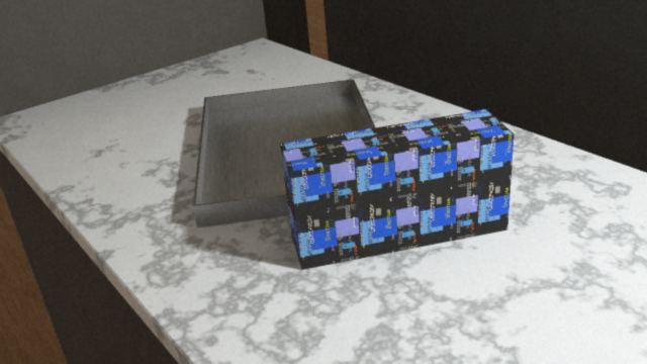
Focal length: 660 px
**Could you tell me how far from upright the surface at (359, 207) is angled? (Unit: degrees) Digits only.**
0

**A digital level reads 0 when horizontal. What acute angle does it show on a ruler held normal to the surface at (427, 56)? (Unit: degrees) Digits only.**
0

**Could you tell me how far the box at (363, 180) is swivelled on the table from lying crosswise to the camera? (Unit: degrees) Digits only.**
12

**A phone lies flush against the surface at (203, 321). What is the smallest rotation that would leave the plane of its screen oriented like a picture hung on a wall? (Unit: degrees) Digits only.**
90

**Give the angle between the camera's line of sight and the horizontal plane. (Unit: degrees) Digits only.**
30

